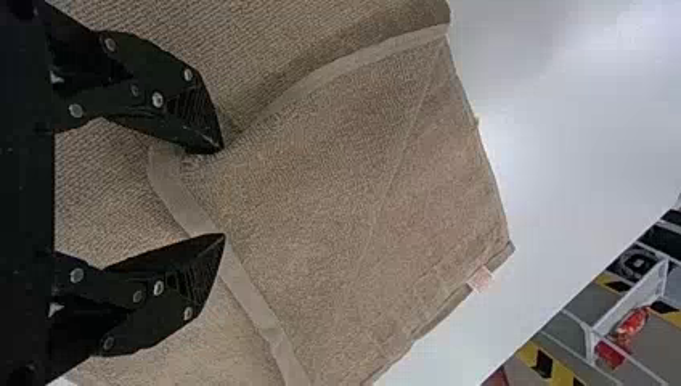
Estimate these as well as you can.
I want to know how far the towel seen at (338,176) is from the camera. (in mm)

about 250 mm

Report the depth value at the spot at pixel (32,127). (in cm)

about 10.5 cm

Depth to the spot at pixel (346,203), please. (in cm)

about 26.1 cm

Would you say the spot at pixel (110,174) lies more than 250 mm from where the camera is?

nope

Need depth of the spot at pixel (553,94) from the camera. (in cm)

about 33.4 cm

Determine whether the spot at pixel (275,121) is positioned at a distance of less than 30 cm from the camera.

yep

